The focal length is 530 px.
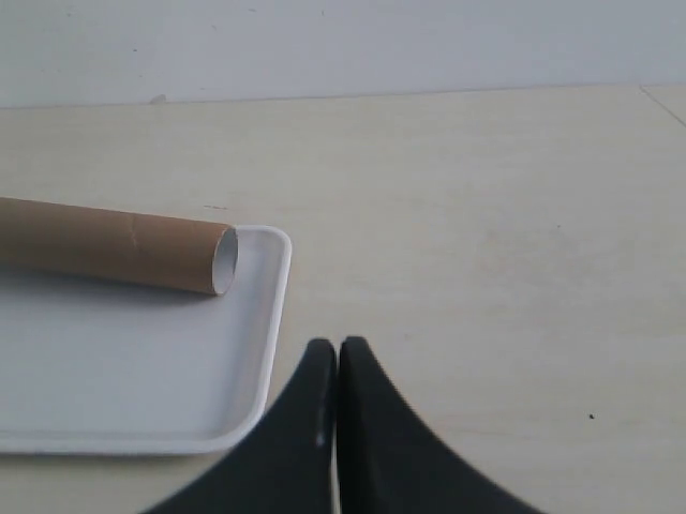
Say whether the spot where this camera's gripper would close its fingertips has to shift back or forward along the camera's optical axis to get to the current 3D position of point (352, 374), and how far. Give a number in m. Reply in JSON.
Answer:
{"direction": "back", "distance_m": 0.022}

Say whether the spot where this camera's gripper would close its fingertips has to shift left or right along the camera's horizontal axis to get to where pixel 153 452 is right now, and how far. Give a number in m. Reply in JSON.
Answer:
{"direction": "left", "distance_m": 0.097}

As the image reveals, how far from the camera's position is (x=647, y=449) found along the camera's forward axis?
0.272 m

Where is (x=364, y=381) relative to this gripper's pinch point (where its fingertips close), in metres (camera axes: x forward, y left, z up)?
(-0.025, -0.005, 0.005)

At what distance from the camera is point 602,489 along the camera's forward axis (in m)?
0.257

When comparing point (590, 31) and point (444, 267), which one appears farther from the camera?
point (590, 31)

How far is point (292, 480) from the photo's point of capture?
65 millimetres

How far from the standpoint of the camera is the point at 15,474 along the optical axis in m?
0.276

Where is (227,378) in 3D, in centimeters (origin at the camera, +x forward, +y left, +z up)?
(31.9, 6.9, -8.7)

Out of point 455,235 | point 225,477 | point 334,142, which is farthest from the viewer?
point 334,142

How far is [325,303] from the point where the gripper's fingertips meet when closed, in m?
0.249

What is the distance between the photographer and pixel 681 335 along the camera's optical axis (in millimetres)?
331

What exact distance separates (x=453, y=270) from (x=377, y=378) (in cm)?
30.3

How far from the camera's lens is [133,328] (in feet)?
1.164

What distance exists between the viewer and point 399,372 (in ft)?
1.044

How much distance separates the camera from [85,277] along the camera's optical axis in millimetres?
398

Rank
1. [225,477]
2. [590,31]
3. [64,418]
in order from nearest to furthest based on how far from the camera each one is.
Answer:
[225,477], [64,418], [590,31]

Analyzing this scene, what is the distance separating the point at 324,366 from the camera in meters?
0.101

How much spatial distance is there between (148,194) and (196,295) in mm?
162

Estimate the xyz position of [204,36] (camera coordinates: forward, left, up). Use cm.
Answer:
(62.0, 16.0, 23.1)

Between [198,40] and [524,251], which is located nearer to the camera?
[524,251]

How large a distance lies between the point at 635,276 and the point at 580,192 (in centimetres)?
11.2

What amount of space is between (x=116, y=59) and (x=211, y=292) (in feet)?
1.345

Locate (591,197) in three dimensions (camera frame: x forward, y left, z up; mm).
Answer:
(459, -215, 32)

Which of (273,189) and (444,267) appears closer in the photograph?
(444,267)

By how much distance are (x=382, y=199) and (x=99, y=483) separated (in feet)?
0.986
